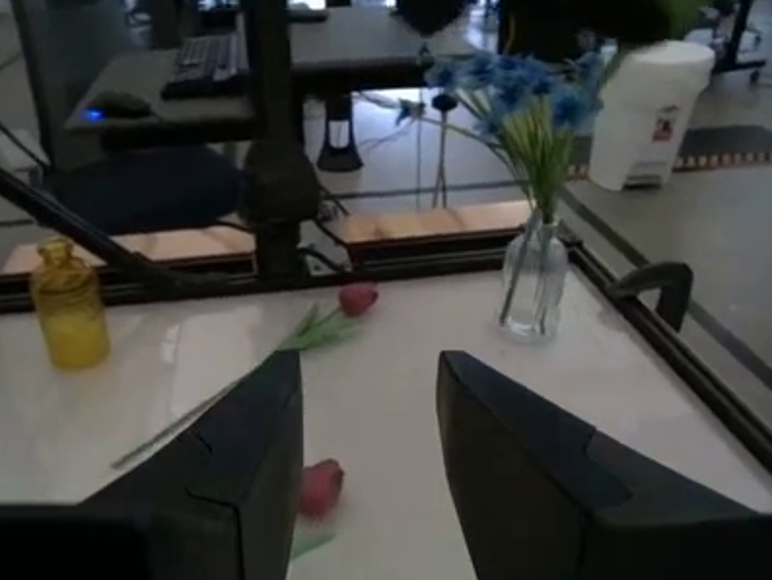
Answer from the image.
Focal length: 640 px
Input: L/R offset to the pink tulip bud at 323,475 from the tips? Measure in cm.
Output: 0.4 centimetres left.
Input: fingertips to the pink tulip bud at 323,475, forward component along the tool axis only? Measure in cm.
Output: 29.6 centimetres.
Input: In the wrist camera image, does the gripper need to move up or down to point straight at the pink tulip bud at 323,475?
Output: Down.
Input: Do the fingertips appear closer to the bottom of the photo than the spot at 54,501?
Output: No.
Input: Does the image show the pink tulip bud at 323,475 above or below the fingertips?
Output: Below.
